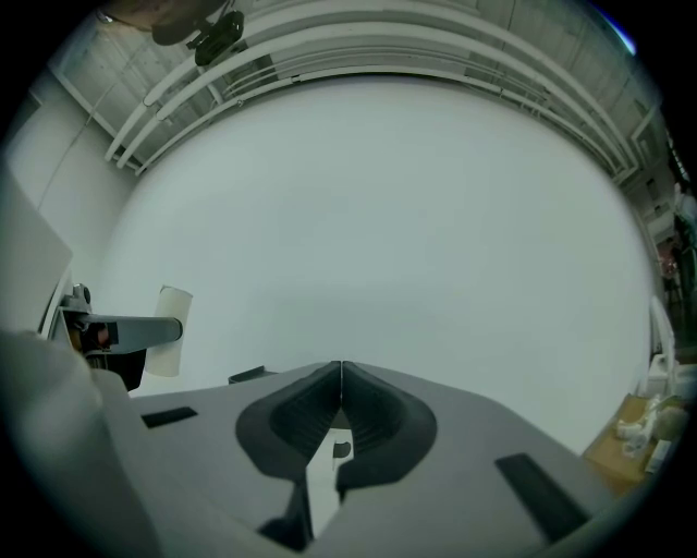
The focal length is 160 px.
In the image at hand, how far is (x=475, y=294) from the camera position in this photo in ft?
0.809

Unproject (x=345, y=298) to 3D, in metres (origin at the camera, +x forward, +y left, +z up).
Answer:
(0.268, 0.004, -0.030)

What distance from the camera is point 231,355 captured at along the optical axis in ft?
0.851

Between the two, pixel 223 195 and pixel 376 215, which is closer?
pixel 376 215

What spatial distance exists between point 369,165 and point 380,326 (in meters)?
0.366

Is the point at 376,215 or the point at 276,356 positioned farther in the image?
the point at 376,215

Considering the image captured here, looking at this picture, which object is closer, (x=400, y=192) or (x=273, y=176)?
(x=400, y=192)

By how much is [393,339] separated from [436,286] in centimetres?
11.4

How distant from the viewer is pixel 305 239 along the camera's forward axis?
307mm

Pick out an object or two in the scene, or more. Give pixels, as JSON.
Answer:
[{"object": "tube", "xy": [172, 304]}]

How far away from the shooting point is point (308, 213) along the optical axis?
1.065ft

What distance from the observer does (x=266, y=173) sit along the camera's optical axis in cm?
38.4

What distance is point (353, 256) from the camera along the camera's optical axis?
287 millimetres

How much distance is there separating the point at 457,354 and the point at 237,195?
2.017 ft

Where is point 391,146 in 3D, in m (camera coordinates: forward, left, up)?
(0.369, -0.118, 0.363)

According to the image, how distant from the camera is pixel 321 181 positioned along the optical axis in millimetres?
348

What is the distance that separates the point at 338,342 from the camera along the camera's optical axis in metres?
0.250

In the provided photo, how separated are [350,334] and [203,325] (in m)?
0.319
